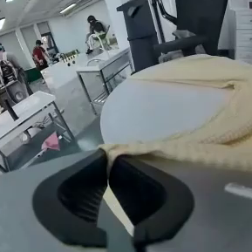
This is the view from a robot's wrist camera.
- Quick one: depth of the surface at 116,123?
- In camera coordinates, the surface at 116,123 has a depth of 0.295 m.
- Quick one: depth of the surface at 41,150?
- In camera coordinates, the surface at 41,150 has a depth of 1.047 m.
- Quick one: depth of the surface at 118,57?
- In camera coordinates, the surface at 118,57 has a depth of 1.462 m.
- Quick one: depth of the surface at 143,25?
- In camera coordinates, the surface at 143,25 has a depth of 0.940 m.
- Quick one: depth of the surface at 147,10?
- In camera coordinates, the surface at 147,10 has a depth of 0.824 m.
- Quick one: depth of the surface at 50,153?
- In camera coordinates, the surface at 50,153 has a depth of 1.147 m.
